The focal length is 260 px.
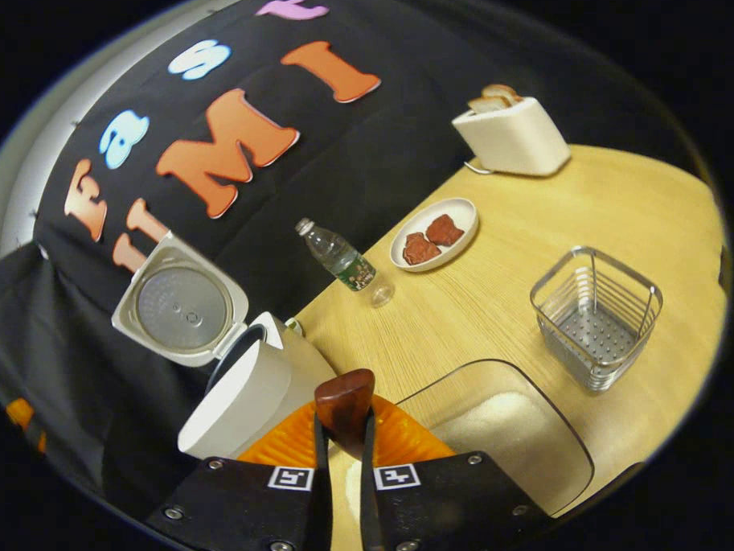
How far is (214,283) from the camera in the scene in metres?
0.418

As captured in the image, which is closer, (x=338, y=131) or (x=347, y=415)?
(x=347, y=415)

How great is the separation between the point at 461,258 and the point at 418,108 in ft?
1.807

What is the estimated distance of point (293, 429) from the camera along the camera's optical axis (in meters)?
0.093

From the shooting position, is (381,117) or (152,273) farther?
(381,117)

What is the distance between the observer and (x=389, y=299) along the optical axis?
1.582ft

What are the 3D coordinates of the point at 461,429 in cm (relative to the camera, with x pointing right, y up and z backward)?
(10.4, -17.8, -21.2)

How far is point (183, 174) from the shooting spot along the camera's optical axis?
558mm

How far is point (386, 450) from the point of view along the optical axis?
0.262 ft

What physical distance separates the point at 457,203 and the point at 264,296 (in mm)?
652

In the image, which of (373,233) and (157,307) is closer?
(157,307)

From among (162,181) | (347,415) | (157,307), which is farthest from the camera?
(162,181)

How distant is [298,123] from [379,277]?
526 mm

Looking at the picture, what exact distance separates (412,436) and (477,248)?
0.383 metres

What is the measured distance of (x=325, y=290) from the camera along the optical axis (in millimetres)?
756

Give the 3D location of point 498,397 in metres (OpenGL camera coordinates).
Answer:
(0.140, -0.140, -0.216)

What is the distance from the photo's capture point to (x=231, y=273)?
2.419 ft

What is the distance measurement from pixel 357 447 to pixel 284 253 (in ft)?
2.312

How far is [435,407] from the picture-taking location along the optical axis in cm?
25.9

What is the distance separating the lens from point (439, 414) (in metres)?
0.247

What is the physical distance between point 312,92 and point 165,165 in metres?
0.492

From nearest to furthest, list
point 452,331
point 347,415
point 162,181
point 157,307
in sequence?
point 347,415 → point 452,331 → point 157,307 → point 162,181

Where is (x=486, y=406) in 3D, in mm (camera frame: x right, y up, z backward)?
(129, -151, -216)
